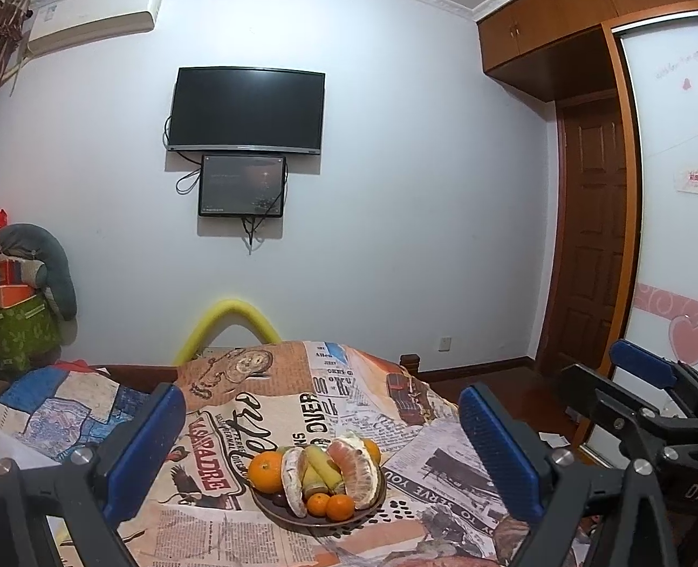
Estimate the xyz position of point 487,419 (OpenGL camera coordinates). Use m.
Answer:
(0.041, -0.040, -0.086)

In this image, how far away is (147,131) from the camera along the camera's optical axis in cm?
127.6

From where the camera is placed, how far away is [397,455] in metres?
0.50

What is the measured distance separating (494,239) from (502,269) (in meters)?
0.22

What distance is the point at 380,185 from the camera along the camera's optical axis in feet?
5.54

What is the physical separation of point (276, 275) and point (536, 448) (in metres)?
1.60

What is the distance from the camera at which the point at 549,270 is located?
2109 mm

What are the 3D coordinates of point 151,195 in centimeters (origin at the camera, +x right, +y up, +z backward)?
(-93.9, 43.3, -134.9)

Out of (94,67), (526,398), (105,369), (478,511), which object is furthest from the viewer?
(526,398)

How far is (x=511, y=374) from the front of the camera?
7.206 ft

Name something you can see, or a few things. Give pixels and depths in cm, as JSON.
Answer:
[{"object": "newspaper-print cloth", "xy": [215, 553], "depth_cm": 26.0}, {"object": "yellow foam arch", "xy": [231, 307], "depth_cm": 153.6}, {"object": "door", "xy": [593, 241], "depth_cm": 173.3}, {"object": "dark plate", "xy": [269, 507], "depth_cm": 34.9}]

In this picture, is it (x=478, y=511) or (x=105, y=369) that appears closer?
(x=478, y=511)

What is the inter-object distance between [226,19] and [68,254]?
149.2 centimetres

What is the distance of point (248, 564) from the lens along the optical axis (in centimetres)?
26.0

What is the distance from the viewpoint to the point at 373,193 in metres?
1.69

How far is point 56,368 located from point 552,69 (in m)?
2.79

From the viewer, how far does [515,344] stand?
2262mm
